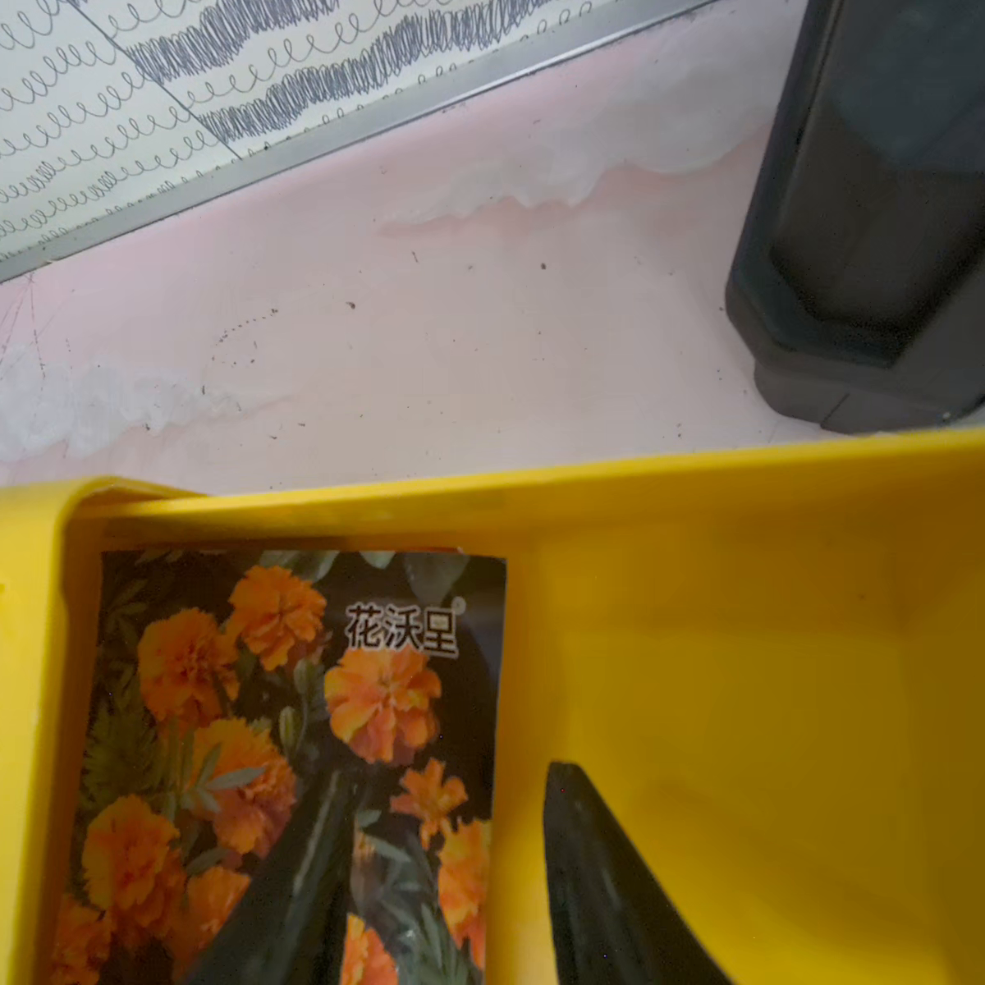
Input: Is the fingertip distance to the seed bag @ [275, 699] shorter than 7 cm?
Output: Yes
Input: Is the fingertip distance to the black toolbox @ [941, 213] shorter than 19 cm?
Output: Yes
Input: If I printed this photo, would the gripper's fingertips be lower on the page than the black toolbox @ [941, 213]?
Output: Yes
